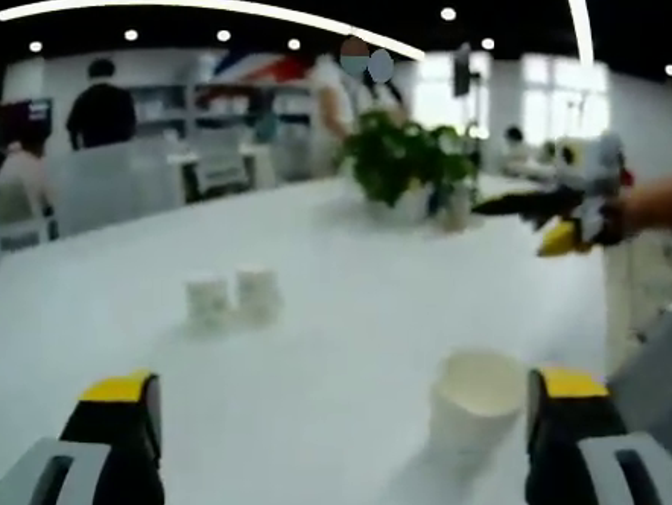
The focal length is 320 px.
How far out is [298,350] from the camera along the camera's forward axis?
1.297ft

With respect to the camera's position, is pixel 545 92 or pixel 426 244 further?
pixel 545 92

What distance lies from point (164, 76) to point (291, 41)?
2.717m

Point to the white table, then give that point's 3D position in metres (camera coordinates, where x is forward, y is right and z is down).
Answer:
(330, 323), at (0.453, -0.007, 0.100)

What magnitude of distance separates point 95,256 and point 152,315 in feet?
1.225

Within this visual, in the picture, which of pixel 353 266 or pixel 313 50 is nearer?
pixel 353 266

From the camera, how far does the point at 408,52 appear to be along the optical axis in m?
5.321

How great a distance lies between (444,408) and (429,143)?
678 millimetres

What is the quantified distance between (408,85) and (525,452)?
6.843 metres

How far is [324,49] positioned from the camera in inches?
224.01

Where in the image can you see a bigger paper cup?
(475, 400)

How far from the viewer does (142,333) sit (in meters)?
0.397

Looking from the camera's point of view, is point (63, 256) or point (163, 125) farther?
point (163, 125)

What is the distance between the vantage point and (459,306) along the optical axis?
490 millimetres

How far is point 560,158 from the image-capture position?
307mm

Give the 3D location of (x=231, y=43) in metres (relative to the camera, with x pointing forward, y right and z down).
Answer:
(4.783, -1.894, -3.779)

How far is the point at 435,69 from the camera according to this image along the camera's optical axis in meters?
5.391

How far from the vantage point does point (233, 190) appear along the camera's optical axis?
9.848 feet

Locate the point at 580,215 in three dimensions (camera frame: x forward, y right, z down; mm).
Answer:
(257, 246, -34)
